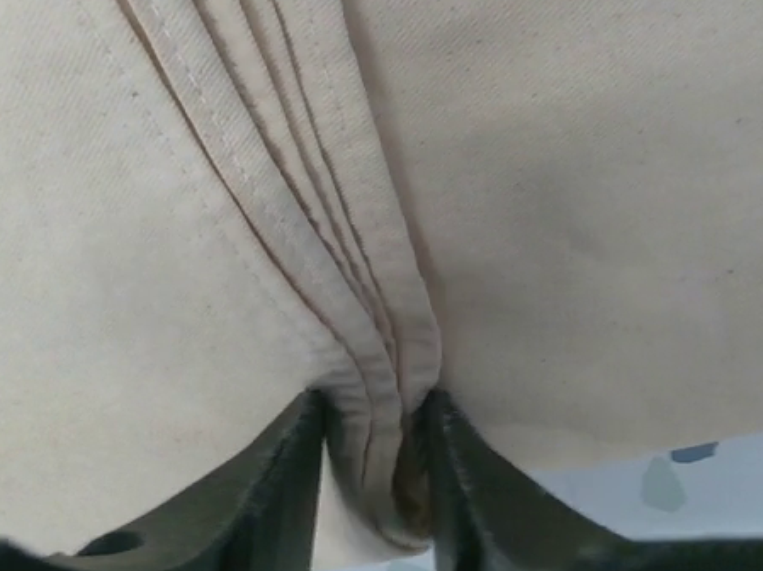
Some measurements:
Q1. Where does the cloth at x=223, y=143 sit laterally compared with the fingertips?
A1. 2.6 cm to the left

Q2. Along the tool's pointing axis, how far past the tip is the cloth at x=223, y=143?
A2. 1.9 cm

